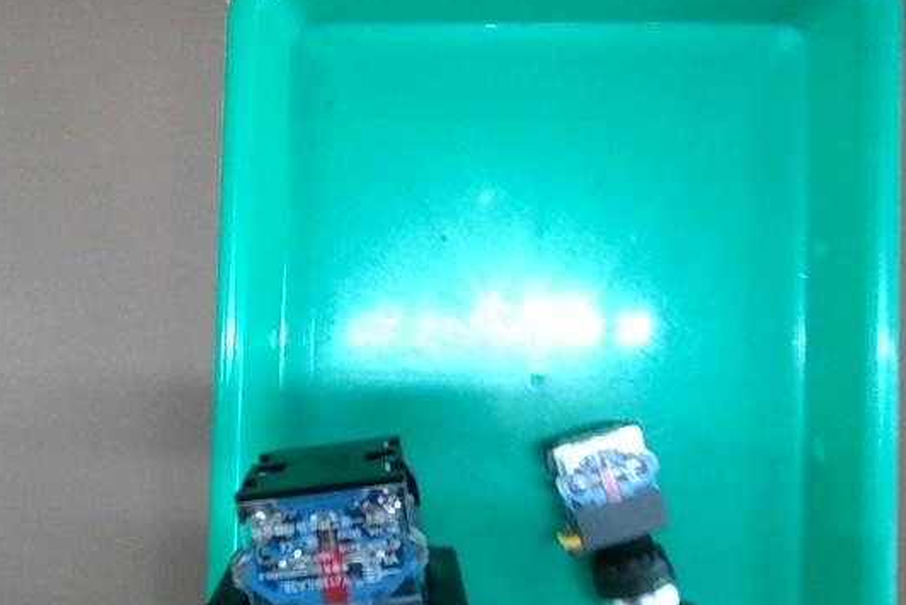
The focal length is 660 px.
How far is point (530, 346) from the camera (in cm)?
26.8
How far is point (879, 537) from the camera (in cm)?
23.6
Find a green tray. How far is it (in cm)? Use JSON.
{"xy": [549, 188], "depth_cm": 26.9}
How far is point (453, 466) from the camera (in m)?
0.27
